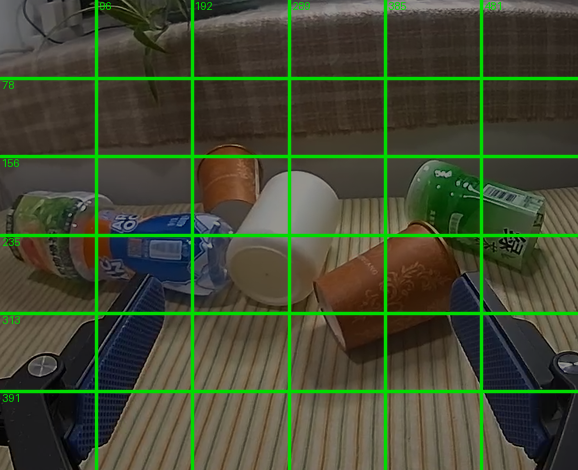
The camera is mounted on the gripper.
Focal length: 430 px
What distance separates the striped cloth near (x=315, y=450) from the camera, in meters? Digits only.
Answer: 0.231
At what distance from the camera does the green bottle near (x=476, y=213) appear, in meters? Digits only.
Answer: 0.328
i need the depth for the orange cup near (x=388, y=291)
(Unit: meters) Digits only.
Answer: 0.265
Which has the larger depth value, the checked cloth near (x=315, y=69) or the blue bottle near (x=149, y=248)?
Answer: checked cloth
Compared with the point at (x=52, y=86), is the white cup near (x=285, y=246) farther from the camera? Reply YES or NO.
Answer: NO
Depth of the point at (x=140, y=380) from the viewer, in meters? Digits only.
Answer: 0.286
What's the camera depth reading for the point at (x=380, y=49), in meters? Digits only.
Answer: 0.404
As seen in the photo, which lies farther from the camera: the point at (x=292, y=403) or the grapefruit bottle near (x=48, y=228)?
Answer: grapefruit bottle near (x=48, y=228)
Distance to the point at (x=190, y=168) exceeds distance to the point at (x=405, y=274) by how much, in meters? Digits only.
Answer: 0.251
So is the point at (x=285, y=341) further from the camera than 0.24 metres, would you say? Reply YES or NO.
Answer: YES
